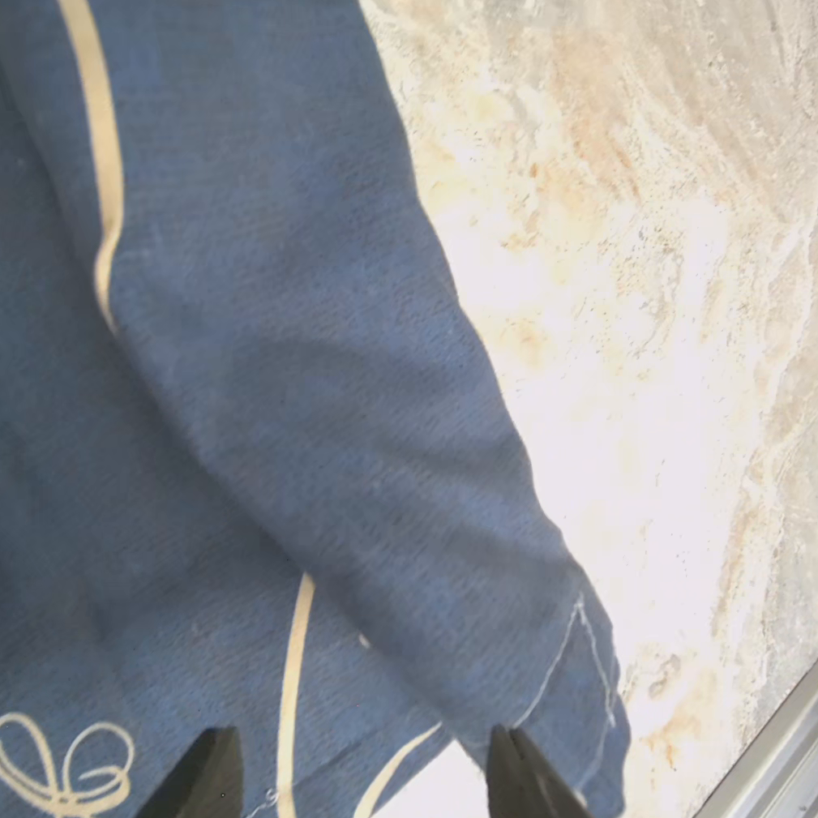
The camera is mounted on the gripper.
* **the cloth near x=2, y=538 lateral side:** Left.
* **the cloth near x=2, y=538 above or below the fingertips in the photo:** Above.
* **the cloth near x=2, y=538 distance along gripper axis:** 4.7 cm.
